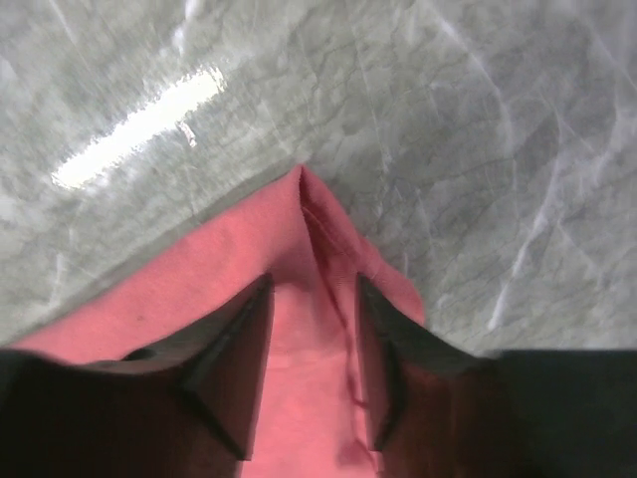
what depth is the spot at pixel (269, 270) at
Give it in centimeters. 16.3 centimeters
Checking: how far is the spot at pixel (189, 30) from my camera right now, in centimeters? 13.3 centimeters
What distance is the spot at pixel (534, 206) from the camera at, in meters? 0.155 meters
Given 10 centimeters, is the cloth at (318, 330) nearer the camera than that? no
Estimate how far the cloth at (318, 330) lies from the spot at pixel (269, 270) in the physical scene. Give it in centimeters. 3.6 centimeters
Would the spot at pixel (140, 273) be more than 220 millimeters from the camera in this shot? no
